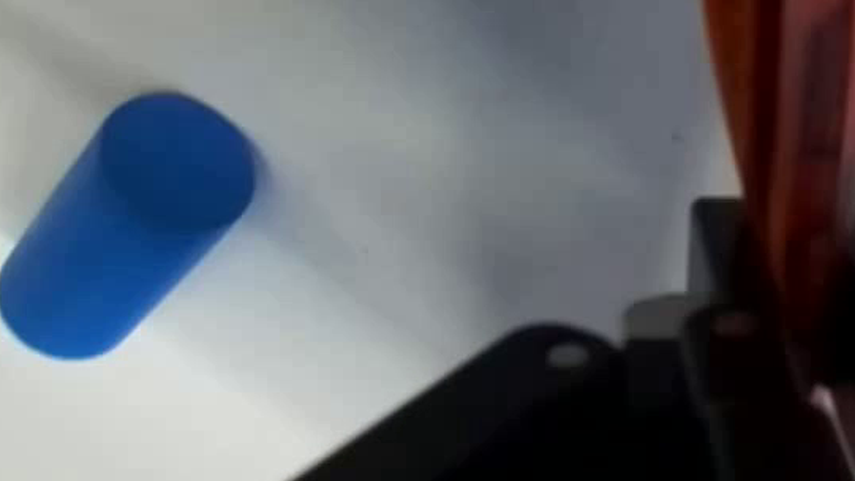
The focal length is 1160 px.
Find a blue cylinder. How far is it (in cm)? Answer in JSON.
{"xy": [154, 193], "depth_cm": 20.3}
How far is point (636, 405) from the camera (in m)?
0.122
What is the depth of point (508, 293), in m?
0.243
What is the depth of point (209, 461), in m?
0.319
